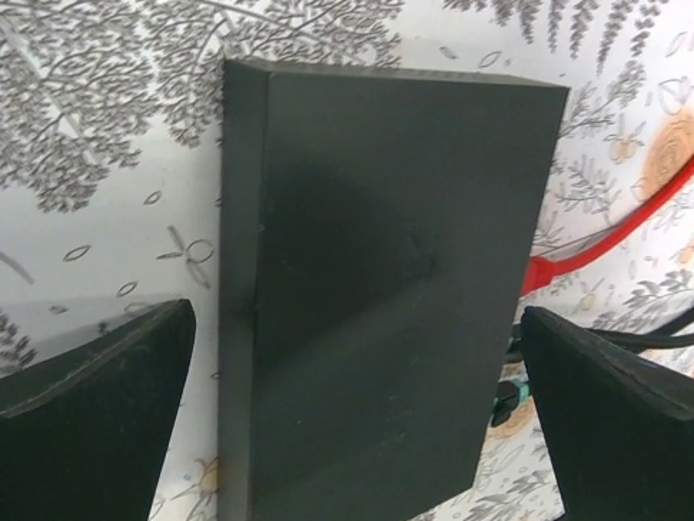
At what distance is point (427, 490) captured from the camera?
0.21m

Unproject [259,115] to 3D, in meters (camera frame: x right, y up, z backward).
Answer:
(-0.018, 0.030, -0.118)

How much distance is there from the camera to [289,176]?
0.409 feet

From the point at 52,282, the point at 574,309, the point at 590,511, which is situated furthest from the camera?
the point at 574,309

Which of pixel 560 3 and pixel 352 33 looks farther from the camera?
pixel 560 3

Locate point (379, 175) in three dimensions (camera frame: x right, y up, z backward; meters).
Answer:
(0.008, 0.021, -0.138)

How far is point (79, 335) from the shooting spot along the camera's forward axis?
14.0cm

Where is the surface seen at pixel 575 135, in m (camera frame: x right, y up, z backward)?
(0.090, 0.049, -0.215)

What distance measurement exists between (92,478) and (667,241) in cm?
29.4

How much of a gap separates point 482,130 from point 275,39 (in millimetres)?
60

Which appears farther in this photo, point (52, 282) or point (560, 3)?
point (560, 3)

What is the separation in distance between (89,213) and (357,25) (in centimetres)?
8.2

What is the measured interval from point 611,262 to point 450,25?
0.16m

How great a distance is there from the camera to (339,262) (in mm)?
142

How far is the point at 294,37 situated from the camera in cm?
13.9

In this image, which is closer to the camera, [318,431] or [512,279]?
[318,431]

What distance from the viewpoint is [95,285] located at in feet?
0.45

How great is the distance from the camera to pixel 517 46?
180mm

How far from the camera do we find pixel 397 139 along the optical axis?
0.14 meters

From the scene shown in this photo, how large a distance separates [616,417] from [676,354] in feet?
1.05

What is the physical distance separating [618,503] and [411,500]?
12.1 cm

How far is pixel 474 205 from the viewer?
0.16m

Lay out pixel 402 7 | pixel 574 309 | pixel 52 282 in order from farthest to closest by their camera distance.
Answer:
pixel 574 309, pixel 402 7, pixel 52 282
